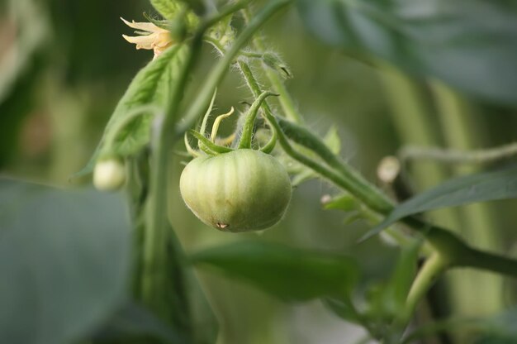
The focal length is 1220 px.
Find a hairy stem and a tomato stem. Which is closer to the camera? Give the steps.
Hairy stem: pixel (276, 80), depth ≈ 43.1 cm
Tomato stem: pixel (252, 120), depth ≈ 37.9 cm
Depths: 37.9 < 43.1
Answer: tomato stem
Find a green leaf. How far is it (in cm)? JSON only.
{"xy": [283, 269], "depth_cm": 35.5}
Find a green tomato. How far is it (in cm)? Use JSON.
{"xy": [236, 190], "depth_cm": 38.0}
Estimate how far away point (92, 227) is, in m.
0.29
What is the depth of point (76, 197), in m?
0.30
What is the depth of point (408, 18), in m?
0.37
